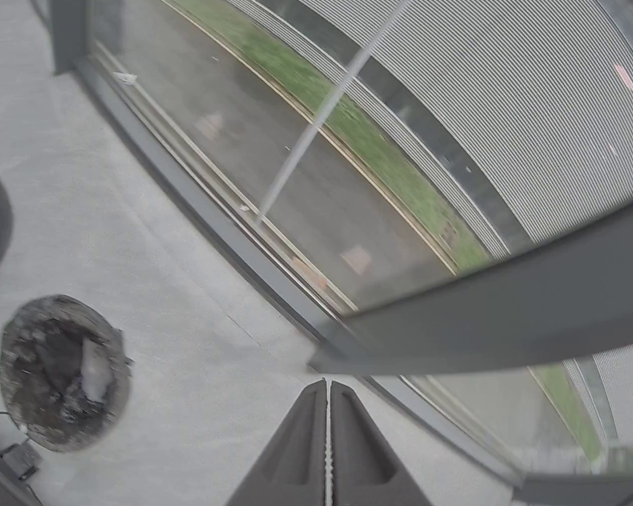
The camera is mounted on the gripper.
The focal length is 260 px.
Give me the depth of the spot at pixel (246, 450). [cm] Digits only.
55.7
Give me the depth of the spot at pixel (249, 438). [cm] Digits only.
57.3
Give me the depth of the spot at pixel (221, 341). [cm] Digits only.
63.9
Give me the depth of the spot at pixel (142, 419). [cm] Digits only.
48.0
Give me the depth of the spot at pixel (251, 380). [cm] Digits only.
63.3
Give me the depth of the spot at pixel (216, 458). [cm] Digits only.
52.0
